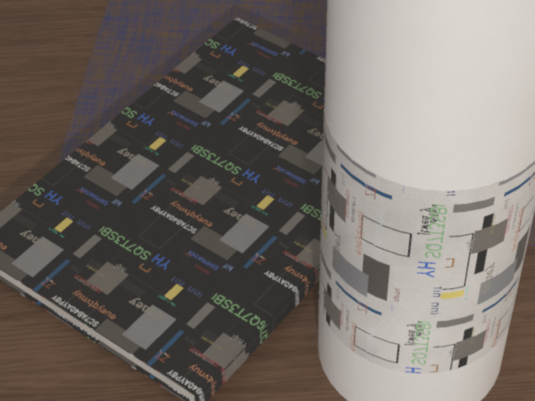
- How far is the spot at pixel x=523, y=115 from where the picture was taken?
- around 0.43 m
- Give me the range from the camera to the spot at pixel x=94, y=295.
- around 0.60 m
- Say the depth of the spot at pixel x=170, y=216.
- around 0.63 m
- Tell me the distance from the viewpoint to the spot at pixel x=338, y=265.
- around 0.51 m
